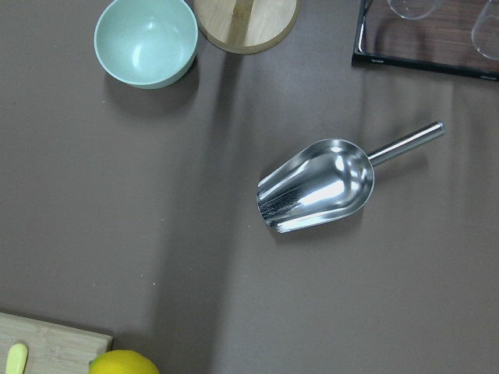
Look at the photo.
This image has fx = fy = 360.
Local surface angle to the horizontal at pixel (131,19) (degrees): 56
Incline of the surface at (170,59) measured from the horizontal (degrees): 7
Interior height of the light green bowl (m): 0.047
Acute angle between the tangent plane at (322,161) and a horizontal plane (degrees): 22
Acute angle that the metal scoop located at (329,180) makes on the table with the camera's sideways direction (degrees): 18
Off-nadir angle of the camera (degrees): 9
